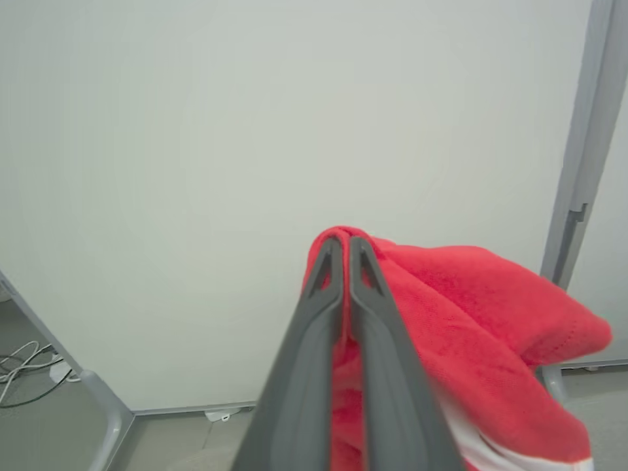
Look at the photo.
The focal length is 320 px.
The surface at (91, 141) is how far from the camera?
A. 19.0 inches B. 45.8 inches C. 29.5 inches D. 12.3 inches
A.
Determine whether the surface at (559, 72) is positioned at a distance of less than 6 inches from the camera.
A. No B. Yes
A.
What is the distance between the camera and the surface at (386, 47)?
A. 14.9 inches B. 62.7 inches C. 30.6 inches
A.
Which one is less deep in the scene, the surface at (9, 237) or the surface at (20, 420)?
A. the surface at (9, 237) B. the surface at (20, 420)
A.
